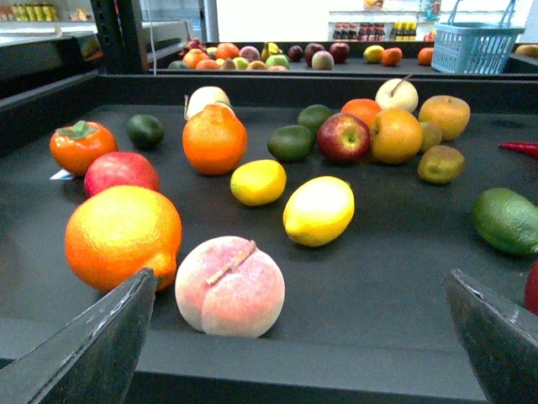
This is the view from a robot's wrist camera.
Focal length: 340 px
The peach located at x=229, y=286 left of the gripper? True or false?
True.
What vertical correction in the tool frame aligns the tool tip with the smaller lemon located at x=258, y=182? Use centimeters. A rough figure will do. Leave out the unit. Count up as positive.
-12
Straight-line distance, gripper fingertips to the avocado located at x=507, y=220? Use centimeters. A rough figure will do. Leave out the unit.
35
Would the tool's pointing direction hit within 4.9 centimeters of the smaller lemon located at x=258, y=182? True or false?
False.
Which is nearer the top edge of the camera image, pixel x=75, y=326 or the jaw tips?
The jaw tips.
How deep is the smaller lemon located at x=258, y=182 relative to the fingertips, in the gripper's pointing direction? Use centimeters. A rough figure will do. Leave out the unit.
31
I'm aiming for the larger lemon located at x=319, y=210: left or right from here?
right
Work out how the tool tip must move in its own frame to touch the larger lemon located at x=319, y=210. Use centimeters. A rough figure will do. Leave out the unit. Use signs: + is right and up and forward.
[4, -11, 22]
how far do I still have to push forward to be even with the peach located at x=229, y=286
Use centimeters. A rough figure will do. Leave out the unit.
10
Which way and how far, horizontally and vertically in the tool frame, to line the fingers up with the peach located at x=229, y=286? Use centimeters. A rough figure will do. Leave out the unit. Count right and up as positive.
[-4, -10]
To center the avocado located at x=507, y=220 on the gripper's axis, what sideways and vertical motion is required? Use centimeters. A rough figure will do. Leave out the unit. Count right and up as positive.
[24, -12]
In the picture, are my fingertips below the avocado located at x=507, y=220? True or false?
True.
